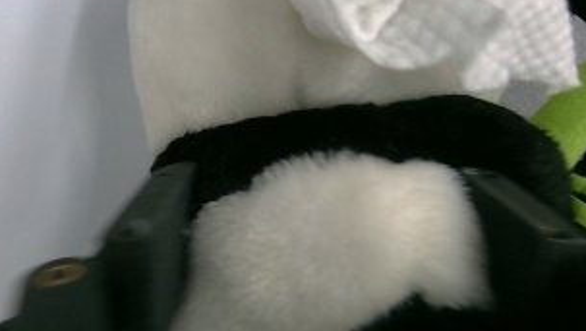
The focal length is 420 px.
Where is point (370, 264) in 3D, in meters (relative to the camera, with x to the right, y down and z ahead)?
(0.014, 0.018, 0.077)

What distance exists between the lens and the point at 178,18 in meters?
0.117

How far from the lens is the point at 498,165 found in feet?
0.316

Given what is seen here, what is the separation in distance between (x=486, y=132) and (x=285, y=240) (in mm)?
53

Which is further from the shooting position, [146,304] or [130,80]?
[130,80]

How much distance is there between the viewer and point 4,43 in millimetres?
169

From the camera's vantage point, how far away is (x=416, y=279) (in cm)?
7.7

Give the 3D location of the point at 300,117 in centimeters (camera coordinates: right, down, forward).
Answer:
(0.2, -1.2, 10.1)

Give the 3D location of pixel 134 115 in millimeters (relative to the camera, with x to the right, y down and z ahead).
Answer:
(-70, -22, 184)

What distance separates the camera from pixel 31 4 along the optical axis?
177mm

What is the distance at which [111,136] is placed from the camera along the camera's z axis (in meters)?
0.178

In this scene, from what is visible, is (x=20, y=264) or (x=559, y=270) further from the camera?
(x=20, y=264)

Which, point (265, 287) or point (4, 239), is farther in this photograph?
point (4, 239)

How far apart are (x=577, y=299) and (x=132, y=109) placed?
6.74 inches

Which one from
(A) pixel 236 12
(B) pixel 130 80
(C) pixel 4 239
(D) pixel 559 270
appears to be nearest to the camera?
(D) pixel 559 270

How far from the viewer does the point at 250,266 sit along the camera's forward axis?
77 mm

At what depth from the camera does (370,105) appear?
3.89 inches

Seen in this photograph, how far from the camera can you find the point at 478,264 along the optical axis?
7.9cm

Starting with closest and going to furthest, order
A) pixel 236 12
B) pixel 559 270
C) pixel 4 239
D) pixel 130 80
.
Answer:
pixel 559 270, pixel 236 12, pixel 4 239, pixel 130 80

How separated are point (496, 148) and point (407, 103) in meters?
0.022

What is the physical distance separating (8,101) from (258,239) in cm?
14.3

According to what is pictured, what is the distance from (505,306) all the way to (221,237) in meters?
0.053
